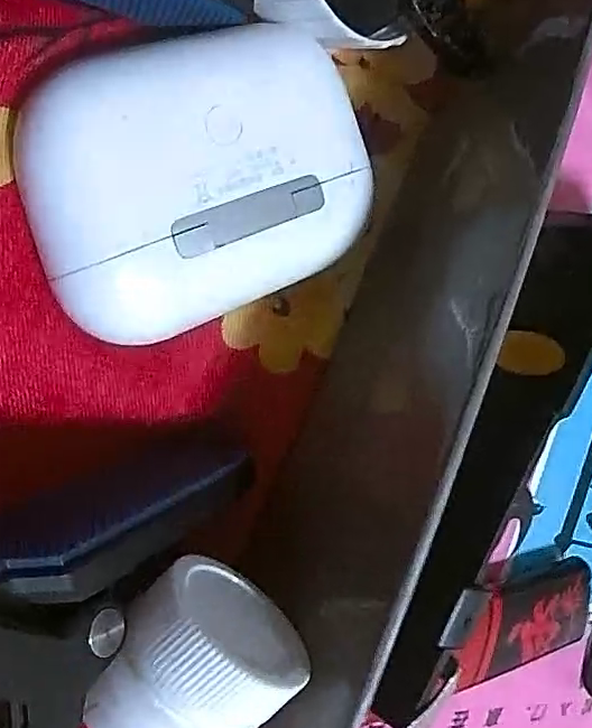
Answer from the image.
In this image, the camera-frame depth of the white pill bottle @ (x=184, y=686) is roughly 0.084 m.
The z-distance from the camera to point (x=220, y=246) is 0.098 m.
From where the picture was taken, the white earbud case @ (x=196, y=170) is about 0.094 m away.
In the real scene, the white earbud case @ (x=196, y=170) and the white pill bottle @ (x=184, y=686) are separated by 0.070 m, point to point.
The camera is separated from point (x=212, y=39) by 0.095 m.
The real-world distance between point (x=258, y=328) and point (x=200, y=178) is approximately 0.031 m.
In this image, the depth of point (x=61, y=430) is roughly 0.103 m.
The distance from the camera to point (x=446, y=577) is 0.096 m.
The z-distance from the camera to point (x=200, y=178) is 0.094 m.
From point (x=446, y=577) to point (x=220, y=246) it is 0.057 m.
